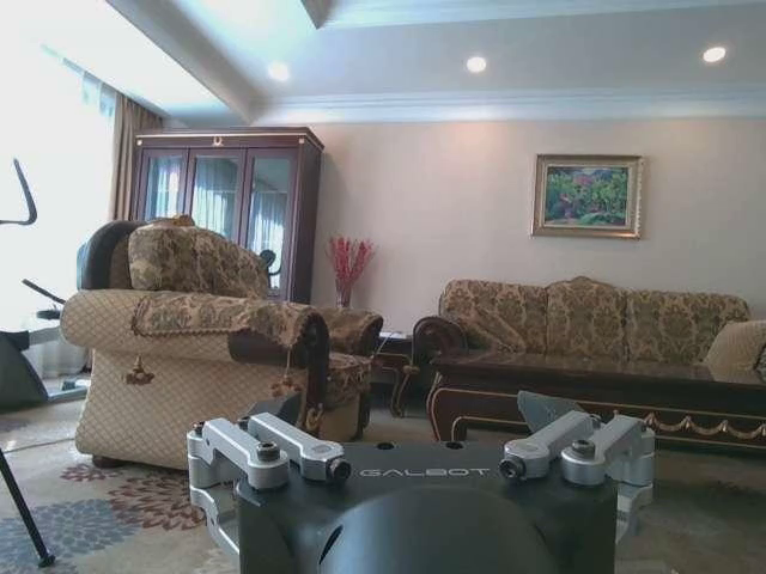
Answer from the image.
I'd like the distance from the camera to the framed painting at (587,195).
[a] 5 ft
[b] 18 ft
[c] 12 ft
[d] 8 ft
c
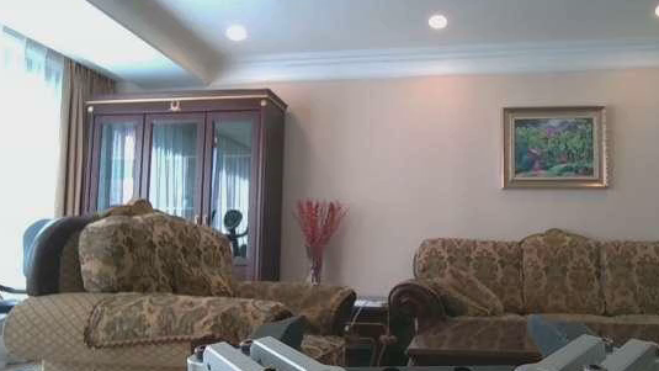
I'd like the distance from the camera to the framed painting at (554,147).
[a] 17 ft
[b] 12 ft
b
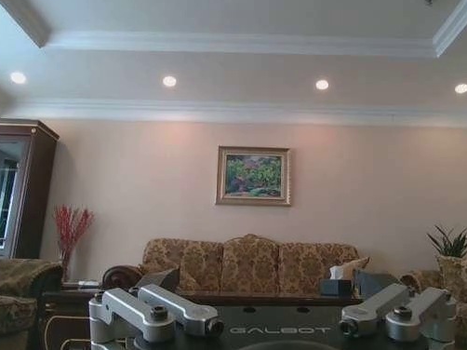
I'd like the distance from the camera to the potted plant at (454,243).
[a] 11 ft
[b] 18 ft
a
